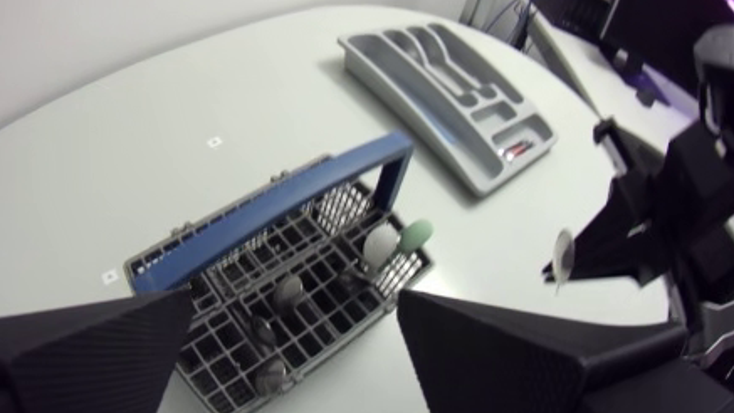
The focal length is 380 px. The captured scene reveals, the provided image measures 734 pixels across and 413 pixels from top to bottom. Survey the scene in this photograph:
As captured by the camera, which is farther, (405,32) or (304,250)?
(405,32)

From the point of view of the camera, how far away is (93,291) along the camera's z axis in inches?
13.08

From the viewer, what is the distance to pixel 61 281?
0.32 meters

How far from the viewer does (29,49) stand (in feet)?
1.24

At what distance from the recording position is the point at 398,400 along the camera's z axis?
36.3 centimetres

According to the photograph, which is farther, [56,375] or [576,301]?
[576,301]

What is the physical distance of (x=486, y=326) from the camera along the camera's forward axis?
68 mm

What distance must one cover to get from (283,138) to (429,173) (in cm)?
21.8

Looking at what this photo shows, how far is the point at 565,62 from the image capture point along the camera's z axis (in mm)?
1011

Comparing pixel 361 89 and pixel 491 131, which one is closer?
pixel 491 131

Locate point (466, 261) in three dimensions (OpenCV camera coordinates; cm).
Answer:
(13.1, 7.0, 48.4)

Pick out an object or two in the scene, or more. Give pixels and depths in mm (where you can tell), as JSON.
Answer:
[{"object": "grey drawer organizer", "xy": [447, 79]}, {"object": "basket", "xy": [276, 291], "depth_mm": 258}]

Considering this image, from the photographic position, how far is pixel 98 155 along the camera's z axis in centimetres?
43.0

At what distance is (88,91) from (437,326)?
66.6 centimetres

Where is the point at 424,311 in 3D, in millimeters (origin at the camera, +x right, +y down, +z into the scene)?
(15, 26, 91)

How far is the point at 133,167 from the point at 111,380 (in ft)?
1.53

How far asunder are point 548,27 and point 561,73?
0.689 feet

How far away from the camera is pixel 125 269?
247 mm
